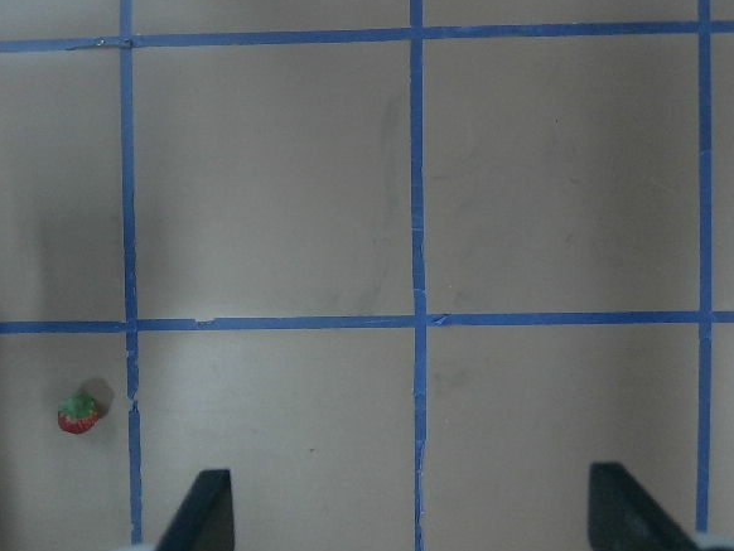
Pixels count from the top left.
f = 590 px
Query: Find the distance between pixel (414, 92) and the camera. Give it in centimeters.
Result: 48.3cm
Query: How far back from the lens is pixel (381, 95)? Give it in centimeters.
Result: 48.3cm
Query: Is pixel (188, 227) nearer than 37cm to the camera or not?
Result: no
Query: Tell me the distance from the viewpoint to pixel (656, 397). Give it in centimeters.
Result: 49.2cm
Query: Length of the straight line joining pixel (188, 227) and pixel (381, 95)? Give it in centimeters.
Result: 19.5cm
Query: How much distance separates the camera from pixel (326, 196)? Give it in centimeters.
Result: 48.8cm
